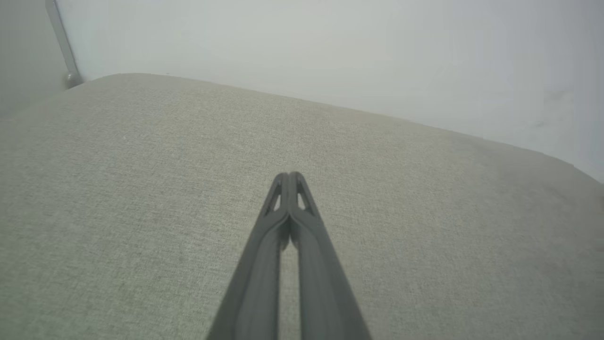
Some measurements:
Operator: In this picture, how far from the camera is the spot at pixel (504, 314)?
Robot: Depth: 191 millimetres.
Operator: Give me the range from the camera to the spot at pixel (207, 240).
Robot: Depth: 190 millimetres.
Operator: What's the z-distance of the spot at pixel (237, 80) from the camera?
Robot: Looks like 644 millimetres.
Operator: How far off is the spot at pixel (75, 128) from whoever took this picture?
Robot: The camera is 268 millimetres from the spot at pixel (75, 128).
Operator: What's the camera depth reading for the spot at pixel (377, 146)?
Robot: About 352 millimetres from the camera.
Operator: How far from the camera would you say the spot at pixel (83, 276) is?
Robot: Estimated at 155 millimetres.
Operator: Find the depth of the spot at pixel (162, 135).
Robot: Roughly 279 millimetres.
